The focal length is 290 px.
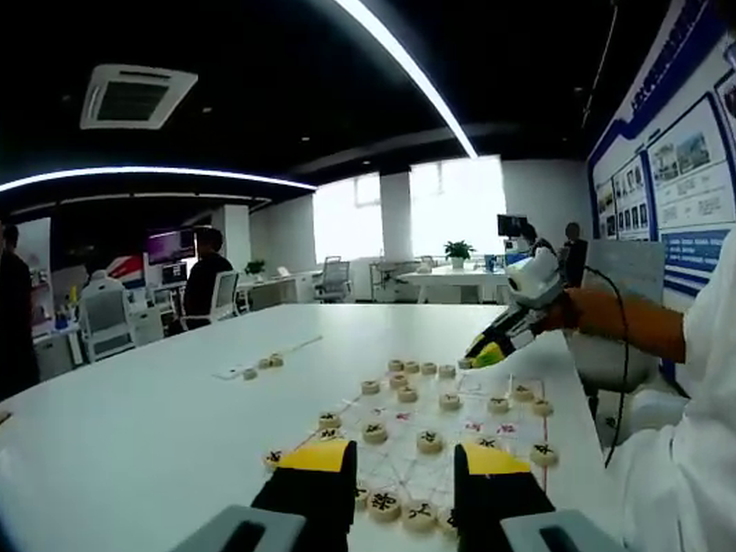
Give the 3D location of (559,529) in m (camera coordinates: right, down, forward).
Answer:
(0.043, 0.057, 0.037)

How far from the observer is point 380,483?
207mm

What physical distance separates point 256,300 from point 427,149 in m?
3.688

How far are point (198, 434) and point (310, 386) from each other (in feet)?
0.650

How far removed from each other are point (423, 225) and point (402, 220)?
1.300ft

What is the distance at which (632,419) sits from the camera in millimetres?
317

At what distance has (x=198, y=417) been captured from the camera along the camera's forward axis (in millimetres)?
334

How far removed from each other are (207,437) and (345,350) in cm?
35.9

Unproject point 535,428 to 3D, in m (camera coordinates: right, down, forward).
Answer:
(0.181, 0.162, 0.246)

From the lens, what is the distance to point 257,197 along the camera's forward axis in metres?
6.139

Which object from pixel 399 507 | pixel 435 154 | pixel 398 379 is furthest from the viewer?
pixel 435 154

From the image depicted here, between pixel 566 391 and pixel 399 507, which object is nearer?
pixel 399 507

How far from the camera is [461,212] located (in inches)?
181.13

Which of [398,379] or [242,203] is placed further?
[242,203]

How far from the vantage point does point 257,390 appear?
428 millimetres

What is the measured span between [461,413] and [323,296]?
13.909 feet

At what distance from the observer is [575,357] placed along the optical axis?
0.871m

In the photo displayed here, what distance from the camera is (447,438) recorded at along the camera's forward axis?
26.4 centimetres

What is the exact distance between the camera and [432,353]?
537 mm

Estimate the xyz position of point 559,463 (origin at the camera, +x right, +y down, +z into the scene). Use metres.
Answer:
(0.172, 0.166, 0.182)

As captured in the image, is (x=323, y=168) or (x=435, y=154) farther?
(x=323, y=168)

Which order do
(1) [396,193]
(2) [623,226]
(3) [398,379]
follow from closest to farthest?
(3) [398,379], (2) [623,226], (1) [396,193]

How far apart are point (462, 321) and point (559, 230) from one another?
13.615 ft
